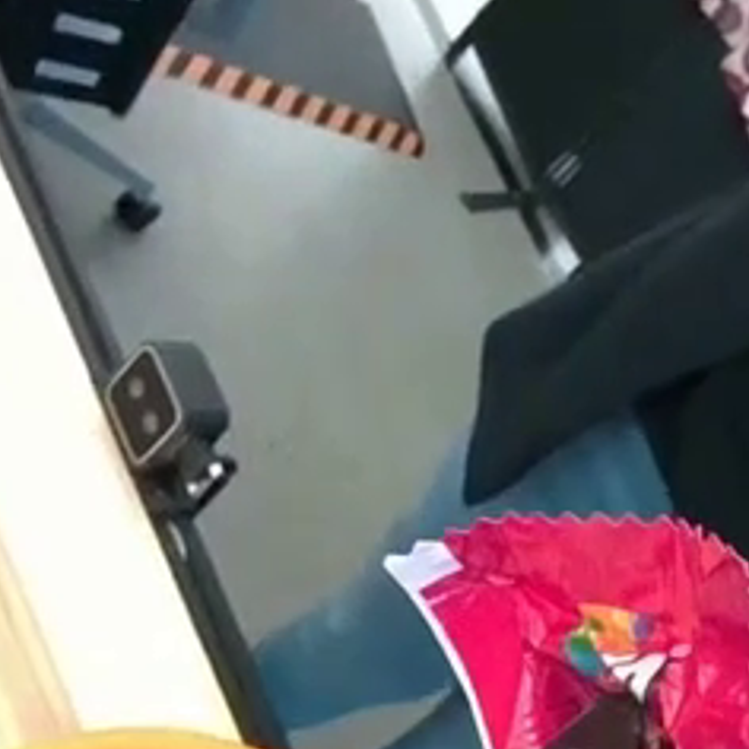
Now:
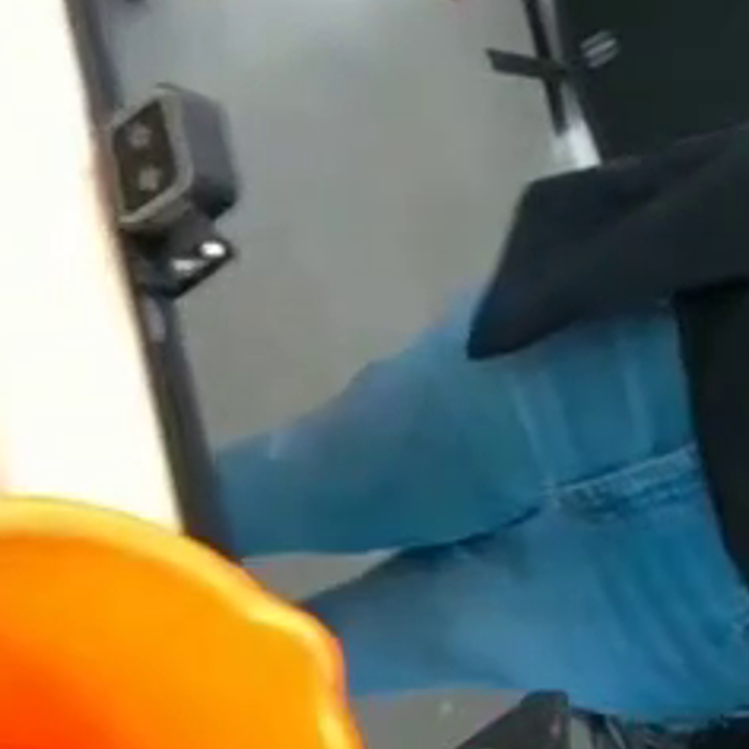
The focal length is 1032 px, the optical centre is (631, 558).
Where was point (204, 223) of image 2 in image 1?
[205, 449]
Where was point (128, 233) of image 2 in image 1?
[141, 473]
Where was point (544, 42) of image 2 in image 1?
[512, 176]
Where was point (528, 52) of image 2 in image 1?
[499, 188]
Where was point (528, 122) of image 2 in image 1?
[510, 250]
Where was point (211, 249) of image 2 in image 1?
[214, 469]
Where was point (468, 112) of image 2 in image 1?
[451, 257]
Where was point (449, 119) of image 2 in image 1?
[437, 267]
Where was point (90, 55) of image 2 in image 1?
[86, 326]
